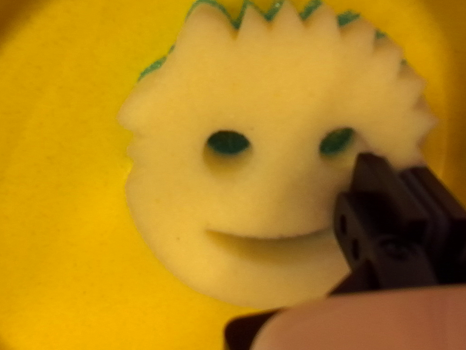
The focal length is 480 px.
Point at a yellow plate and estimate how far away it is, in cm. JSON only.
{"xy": [53, 319], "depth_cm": 21.5}
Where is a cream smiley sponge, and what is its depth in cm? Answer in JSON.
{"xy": [282, 90], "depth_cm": 13.7}
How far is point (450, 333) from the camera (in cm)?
7.1
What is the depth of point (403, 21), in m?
0.185
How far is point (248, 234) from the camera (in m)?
0.160
